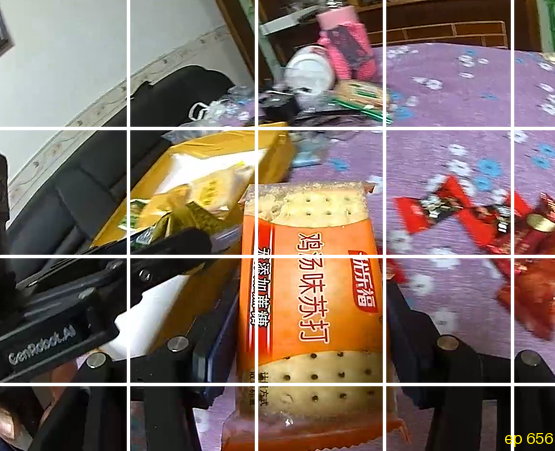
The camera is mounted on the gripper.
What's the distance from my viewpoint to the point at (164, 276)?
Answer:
12.9 cm
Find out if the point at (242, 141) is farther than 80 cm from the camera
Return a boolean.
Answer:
false
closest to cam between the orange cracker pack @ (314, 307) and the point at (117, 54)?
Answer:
the orange cracker pack @ (314, 307)
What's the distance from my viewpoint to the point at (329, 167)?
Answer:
31.7 cm
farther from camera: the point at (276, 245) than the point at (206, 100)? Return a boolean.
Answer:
false
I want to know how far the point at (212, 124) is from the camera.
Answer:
115.9 cm
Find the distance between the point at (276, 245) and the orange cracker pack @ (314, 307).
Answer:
3.1 cm
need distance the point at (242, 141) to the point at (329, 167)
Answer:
13.9 cm
